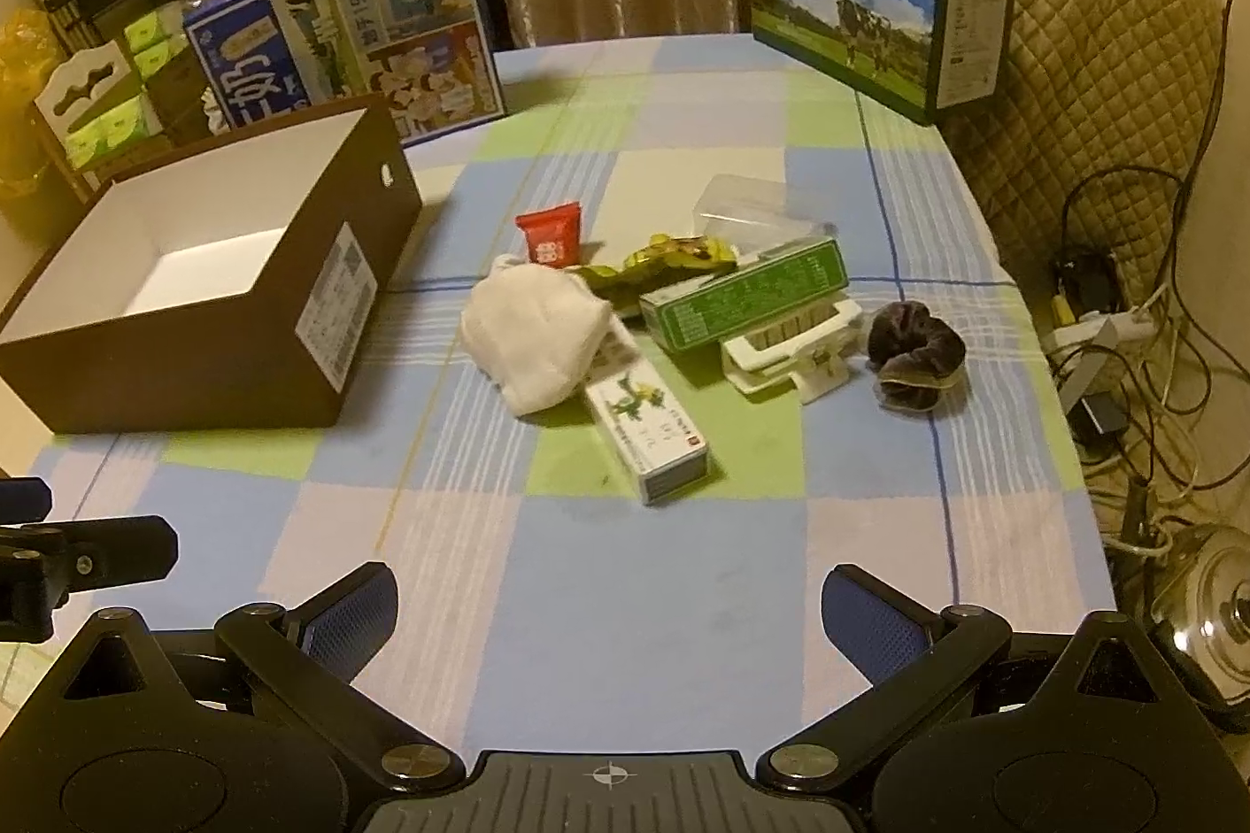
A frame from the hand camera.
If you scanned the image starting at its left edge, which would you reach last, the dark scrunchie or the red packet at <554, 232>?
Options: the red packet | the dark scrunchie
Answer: the dark scrunchie
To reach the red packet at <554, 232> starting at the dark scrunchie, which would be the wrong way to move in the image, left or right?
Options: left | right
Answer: right
